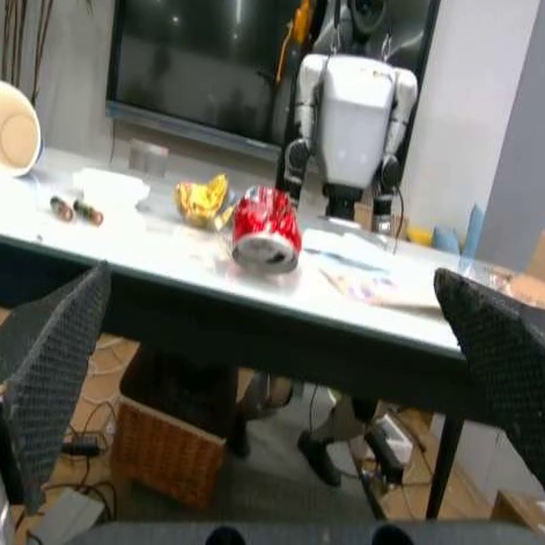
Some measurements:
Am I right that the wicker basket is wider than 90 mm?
Yes.
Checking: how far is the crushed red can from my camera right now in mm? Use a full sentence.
Looking through the camera, the crushed red can is about 282 mm away.
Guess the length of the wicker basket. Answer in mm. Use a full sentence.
The longest visible dimension of the wicker basket is 291 mm.
